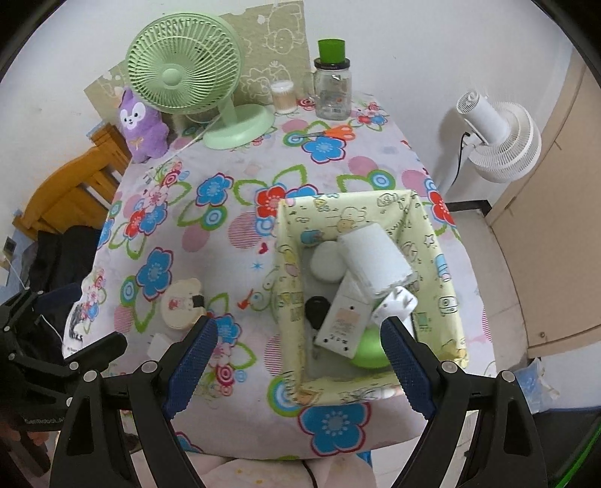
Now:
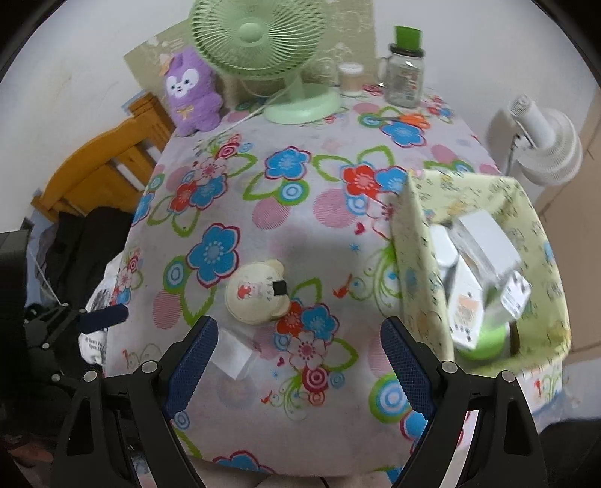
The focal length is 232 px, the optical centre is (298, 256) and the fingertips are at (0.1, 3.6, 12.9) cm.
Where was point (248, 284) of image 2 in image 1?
[176, 298]
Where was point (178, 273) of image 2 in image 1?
[130, 290]
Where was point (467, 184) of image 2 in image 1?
[347, 203]
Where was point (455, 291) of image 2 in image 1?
[335, 305]
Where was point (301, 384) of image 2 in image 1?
[215, 378]
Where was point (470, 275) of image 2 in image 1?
[355, 289]
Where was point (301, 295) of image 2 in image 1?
[214, 307]
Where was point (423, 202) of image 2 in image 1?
[305, 224]
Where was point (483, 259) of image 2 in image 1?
[361, 275]
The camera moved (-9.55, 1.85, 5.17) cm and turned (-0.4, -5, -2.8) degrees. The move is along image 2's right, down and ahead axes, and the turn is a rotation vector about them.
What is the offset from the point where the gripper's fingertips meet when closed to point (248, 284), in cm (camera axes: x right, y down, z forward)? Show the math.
Match in image 1: (176, 298)
Lens distortion: too large to triangulate
Depth by eye ≈ 26.2 cm
Right of the camera ≈ -5.8 cm
Down from the camera ≈ 3.2 cm
From the fingertips = (right, down, depth) - fingertips = (-5.8, 3.2, 26.2) - (0.1, 3.6, 12.9) = (-5.9, -0.4, 13.3) cm
Is that point where the fingertips would close? no
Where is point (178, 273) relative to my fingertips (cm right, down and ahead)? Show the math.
Match in image 1: (130, 290)
Lens distortion: too large to triangulate
Depth by eye ≈ 29.6 cm
Right of the camera ≈ -17.0 cm
Down from the camera ≈ 2.4 cm
From the fingertips = (right, down, depth) - fingertips = (-17.0, 2.4, 29.6) - (0.1, 3.6, 12.9) = (-17.1, -1.2, 16.7) cm
Is that point where the fingertips would close? no
